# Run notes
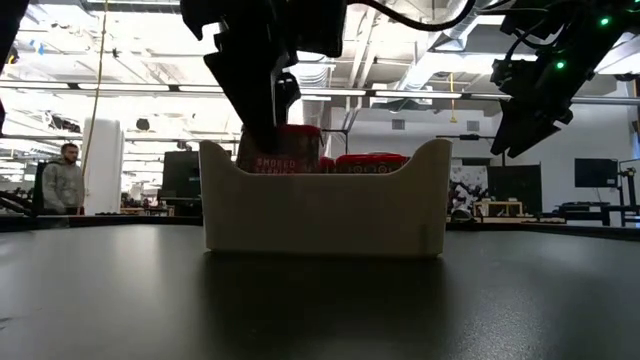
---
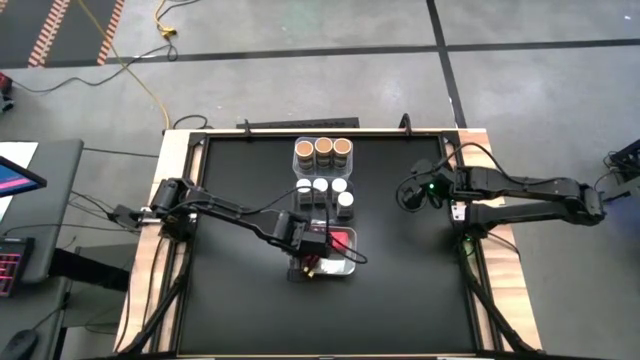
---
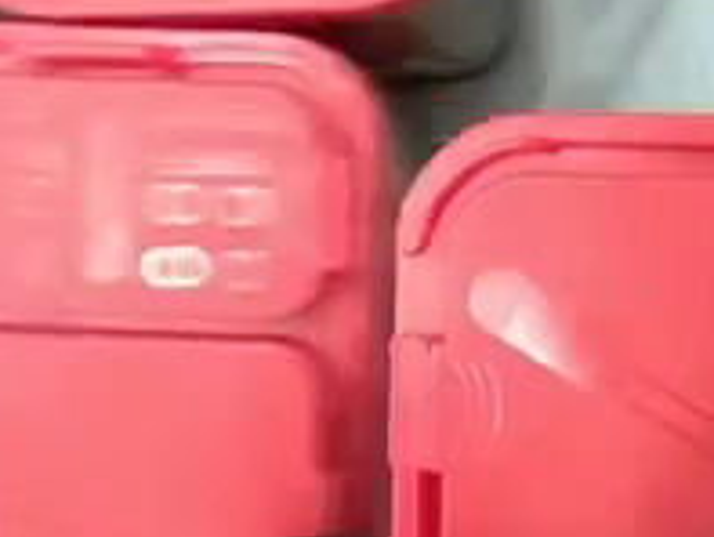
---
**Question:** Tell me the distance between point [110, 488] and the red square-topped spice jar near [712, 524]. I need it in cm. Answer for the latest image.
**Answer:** approx. 5.3 centimetres

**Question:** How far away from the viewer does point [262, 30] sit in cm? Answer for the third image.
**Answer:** approx. 11.0 centimetres

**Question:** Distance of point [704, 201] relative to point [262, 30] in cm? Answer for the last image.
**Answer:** approx. 4.5 centimetres

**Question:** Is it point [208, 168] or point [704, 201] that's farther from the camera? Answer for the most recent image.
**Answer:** point [208, 168]

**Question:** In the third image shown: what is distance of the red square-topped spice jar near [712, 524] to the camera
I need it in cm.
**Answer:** approx. 8.3 centimetres

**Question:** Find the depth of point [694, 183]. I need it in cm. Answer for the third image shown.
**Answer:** approx. 8.5 centimetres

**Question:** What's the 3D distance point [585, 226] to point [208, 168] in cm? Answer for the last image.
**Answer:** approx. 3.5 centimetres

